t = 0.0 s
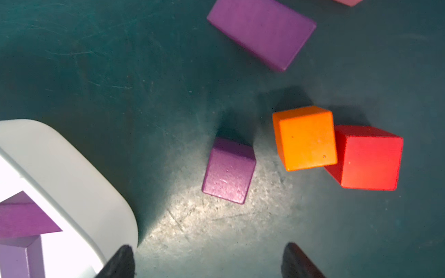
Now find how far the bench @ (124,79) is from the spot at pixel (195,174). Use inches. It comes to 3.4 inches.
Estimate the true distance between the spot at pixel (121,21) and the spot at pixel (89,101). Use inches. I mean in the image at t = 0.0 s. Around 2.4 inches, point to point.
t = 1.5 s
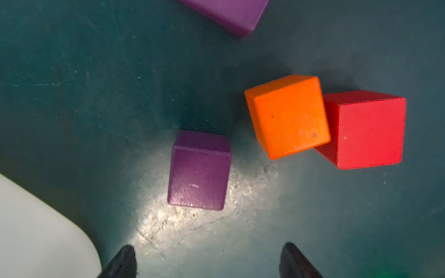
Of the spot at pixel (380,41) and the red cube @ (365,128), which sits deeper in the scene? That's the spot at pixel (380,41).
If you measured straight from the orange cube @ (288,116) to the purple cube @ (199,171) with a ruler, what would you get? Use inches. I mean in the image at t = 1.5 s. I'd say 1.8 inches.
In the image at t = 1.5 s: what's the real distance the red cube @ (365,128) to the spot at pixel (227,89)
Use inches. Around 2.7 inches.
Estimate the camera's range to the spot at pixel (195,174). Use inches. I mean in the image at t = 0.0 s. Looks like 6.9 inches.
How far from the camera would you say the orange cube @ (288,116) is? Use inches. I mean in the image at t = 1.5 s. 4.2 inches.
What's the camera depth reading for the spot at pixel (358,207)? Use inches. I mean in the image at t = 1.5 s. That's 6.1 inches.
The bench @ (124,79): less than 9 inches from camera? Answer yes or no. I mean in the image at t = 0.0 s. yes
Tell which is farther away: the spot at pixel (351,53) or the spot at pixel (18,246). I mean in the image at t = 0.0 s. My answer is the spot at pixel (18,246).
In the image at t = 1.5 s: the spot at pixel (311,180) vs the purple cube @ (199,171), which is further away I'd go with the spot at pixel (311,180).
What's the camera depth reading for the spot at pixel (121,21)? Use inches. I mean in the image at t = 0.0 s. It's about 6.1 inches away.
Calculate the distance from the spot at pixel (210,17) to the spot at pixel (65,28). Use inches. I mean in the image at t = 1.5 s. approx 3.1 inches
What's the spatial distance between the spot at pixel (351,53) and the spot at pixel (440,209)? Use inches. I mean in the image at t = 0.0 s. Around 4.7 inches, point to point.
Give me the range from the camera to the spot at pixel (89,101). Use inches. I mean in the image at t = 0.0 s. It's 6.6 inches away.
